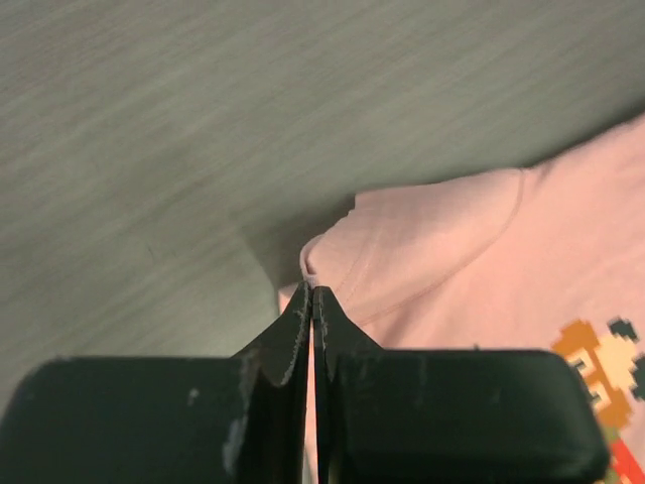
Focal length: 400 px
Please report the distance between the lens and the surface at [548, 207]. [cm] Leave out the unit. 32.1
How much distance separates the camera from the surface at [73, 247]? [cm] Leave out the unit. 27.3
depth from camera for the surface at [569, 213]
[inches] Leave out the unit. 12.8
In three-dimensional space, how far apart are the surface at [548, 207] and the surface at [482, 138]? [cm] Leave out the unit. 7.9
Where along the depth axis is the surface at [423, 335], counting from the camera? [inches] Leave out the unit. 11.7
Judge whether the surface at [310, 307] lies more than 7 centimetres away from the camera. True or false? True
